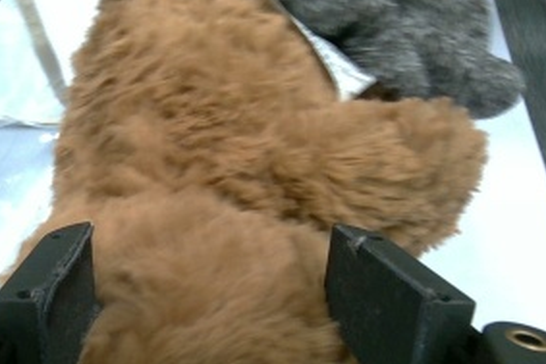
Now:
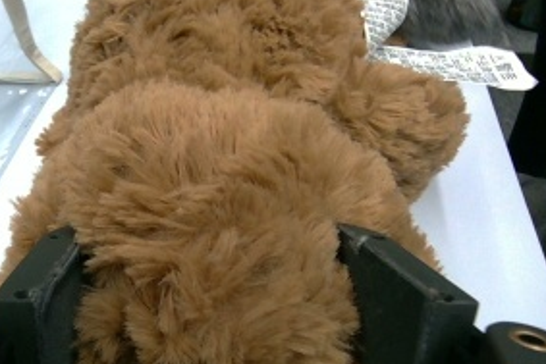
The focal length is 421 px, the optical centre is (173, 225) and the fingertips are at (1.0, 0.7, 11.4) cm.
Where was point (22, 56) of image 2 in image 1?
[57, 105]
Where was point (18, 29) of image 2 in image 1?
[52, 82]
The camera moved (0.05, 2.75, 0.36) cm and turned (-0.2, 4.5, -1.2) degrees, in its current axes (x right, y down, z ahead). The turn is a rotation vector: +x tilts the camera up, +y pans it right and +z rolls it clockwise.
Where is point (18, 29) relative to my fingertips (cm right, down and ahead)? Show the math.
In image 1: (52, 82)
Lens distortion: small
Without the rotation = (52, 82) rotated by (0.2, -4.5, 1.2) degrees = (18, 74)
Disparity in y = 74 - 29 = 45 px
Pixels from centre = 74 - 225 = -151 px
Depth = (focal length · move down - pixels from centre · move ahead) / disparity = (421 · 2.75 - (-151) · 0.36) / 45 = (1157.75 - (-54.36)) / 45 = 1212.11 / 45 = 26.9 cm
Right of the camera ≈ -10.0 cm
Down from the camera ≈ -12.7 cm
Offset = (right, down, depth) - fingertips = (-10.0, -12.7, 26.9) - (1.0, 0.7, 11.4) = (-11.0, -13.4, 15.5) cm
If I closed now, would that point be between the fingertips? no
